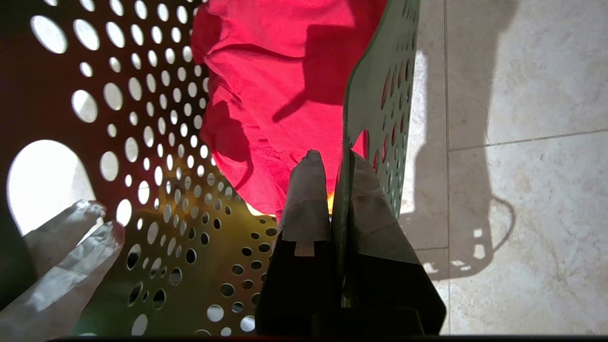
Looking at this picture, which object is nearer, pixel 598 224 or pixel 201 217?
pixel 201 217

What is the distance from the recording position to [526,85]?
446mm

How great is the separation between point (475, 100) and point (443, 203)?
0.185m

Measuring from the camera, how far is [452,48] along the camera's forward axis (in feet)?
1.449

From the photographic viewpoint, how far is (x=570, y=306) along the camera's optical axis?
23.41 inches

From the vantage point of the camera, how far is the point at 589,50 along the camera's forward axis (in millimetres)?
416

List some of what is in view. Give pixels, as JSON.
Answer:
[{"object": "red garment", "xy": [275, 94]}]

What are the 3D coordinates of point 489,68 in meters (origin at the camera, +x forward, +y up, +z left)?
(0.445, 0.151, -0.273)

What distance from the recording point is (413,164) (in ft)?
1.723

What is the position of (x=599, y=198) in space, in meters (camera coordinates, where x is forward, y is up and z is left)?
(0.498, -0.044, -0.489)

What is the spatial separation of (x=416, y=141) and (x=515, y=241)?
27.6 cm

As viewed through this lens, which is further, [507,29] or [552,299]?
[552,299]

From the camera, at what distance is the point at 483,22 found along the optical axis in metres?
0.422

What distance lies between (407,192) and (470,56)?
238 millimetres

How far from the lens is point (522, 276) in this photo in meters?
0.585

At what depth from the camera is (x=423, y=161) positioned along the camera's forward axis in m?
0.521

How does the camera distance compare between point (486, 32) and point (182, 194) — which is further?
point (486, 32)

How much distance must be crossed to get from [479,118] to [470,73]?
0.074 m
